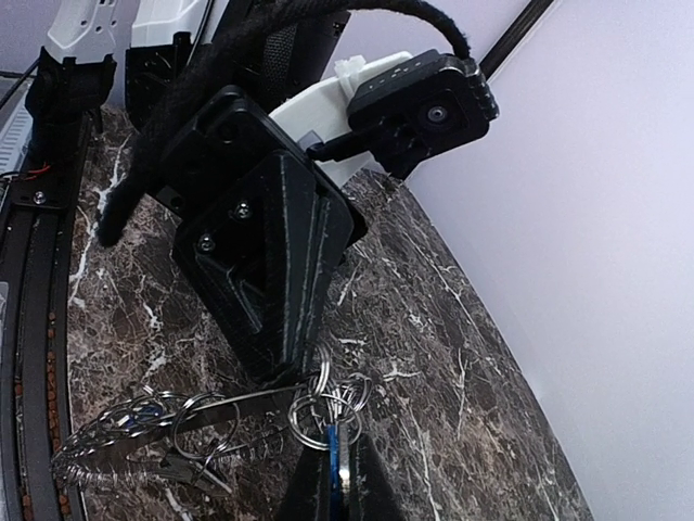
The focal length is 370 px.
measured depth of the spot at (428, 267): 69 cm
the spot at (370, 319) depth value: 49 cm
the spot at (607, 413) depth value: 52 cm
